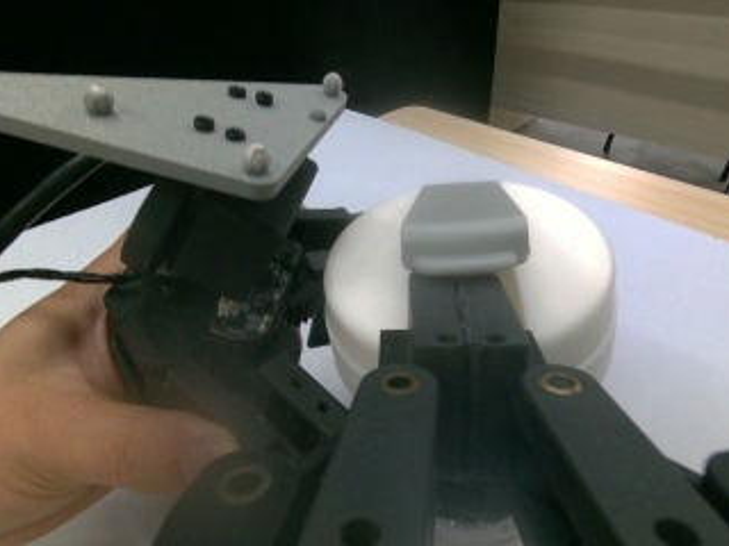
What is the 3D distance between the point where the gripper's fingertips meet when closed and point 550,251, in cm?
2.8

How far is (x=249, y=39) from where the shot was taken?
74.5 centimetres

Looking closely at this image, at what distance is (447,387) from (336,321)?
0.039 meters

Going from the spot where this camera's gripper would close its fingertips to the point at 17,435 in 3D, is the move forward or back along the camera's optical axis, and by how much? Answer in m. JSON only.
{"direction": "forward", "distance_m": 0.021}

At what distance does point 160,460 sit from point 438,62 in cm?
110.5

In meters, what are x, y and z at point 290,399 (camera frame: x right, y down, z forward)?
(-0.018, 0.032, 0.127)

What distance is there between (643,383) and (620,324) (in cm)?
4.0

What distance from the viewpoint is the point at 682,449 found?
0.197m

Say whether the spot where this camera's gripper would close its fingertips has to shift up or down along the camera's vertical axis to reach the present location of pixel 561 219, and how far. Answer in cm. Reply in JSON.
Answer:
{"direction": "up", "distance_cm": 2.1}

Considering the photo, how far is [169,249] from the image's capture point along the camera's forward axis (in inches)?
4.84

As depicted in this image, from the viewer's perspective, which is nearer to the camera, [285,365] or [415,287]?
[415,287]

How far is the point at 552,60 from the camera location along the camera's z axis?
4.629 ft

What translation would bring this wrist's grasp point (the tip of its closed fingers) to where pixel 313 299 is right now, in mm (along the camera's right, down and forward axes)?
(-35, 2, 57)

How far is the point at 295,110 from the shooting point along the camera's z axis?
0.127 metres

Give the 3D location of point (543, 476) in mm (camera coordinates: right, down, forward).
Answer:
(22, 26, 60)

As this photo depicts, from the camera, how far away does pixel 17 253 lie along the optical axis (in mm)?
397

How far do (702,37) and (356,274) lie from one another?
4.599 ft

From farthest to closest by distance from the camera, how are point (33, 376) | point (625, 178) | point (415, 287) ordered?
point (625, 178) → point (33, 376) → point (415, 287)

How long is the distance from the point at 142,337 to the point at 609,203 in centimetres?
33.0

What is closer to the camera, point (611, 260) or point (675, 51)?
point (611, 260)

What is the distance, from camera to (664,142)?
130.0 centimetres

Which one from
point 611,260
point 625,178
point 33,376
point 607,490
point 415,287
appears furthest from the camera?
point 625,178

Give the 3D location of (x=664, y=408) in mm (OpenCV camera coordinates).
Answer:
(135, 61, 212)

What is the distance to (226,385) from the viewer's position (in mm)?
126

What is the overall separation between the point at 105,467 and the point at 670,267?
11.82 inches

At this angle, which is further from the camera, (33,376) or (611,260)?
(33,376)

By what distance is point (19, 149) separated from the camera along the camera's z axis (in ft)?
1.966
